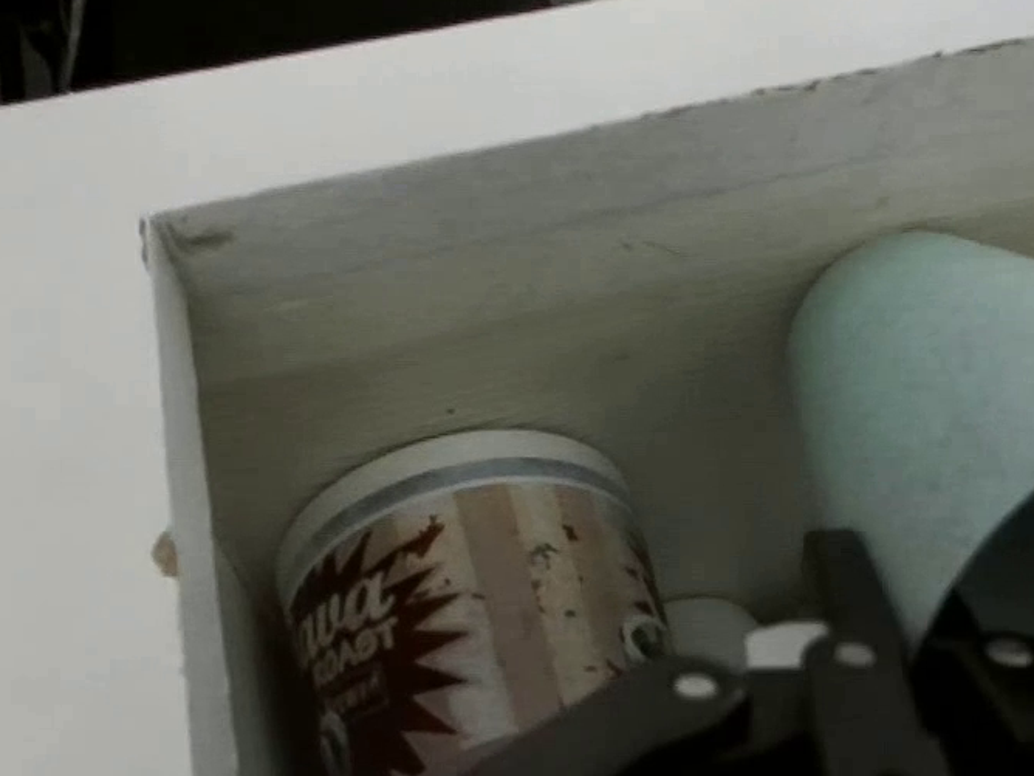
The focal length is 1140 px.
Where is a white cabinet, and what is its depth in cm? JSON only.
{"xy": [3, 377], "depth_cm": 16.9}
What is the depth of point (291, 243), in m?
0.205
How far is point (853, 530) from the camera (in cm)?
16.7
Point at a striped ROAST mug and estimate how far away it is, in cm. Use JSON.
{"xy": [499, 578], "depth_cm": 23.8}
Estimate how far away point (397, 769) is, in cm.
22.4
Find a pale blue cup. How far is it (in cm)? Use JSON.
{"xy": [1027, 377], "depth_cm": 16.6}
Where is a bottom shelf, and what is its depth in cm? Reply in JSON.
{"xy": [657, 360], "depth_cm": 26.2}
